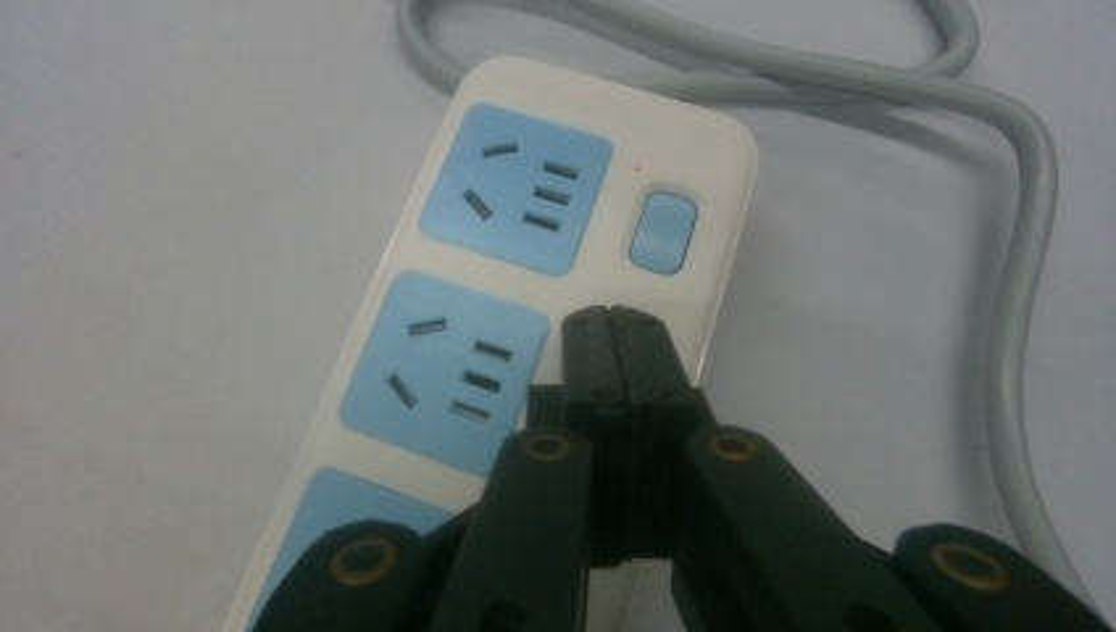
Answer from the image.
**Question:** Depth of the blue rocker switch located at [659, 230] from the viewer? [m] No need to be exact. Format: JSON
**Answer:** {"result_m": 0.12}

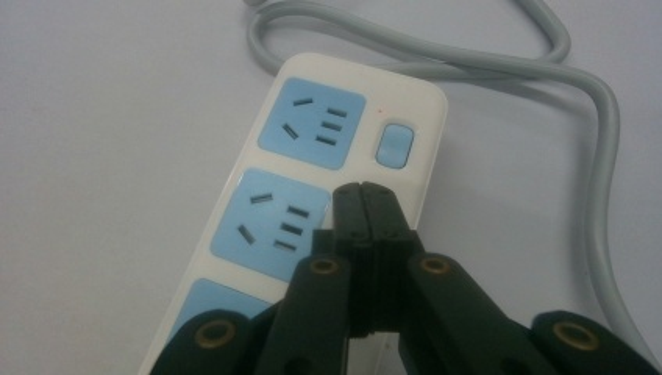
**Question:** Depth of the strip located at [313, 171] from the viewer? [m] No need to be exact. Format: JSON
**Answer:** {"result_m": 0.12}

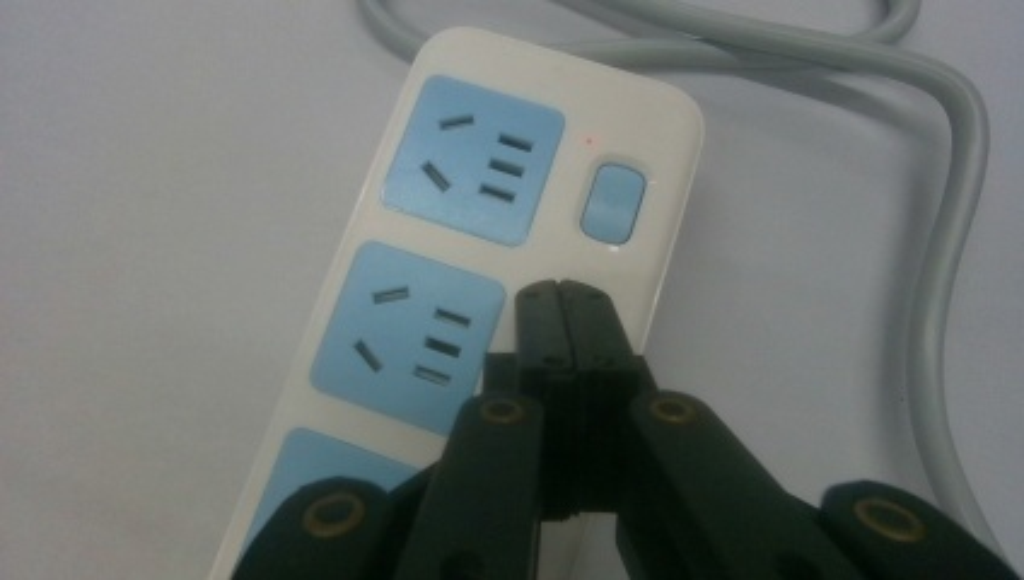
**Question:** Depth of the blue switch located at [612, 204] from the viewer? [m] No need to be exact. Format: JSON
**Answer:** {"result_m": 0.12}

